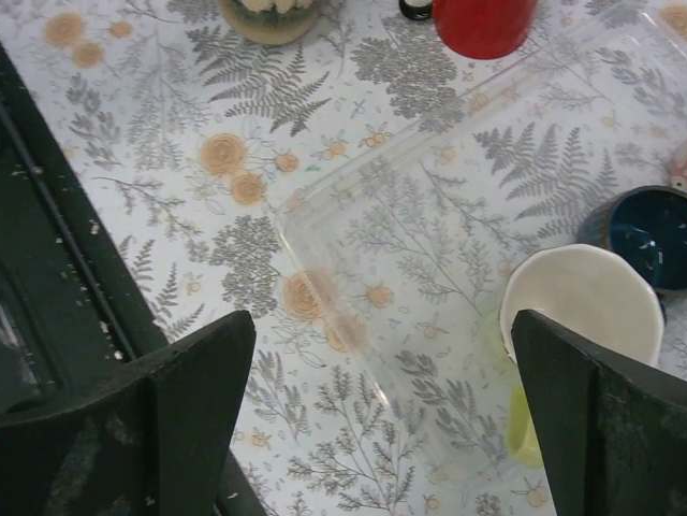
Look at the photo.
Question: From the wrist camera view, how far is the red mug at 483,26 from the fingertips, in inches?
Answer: ~12.8 inches

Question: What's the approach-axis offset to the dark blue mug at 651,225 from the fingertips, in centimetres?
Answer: ~16.0 centimetres

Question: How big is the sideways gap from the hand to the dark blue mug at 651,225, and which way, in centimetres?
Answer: Right by 19.7 centimetres

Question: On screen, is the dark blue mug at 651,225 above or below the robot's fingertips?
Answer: Above

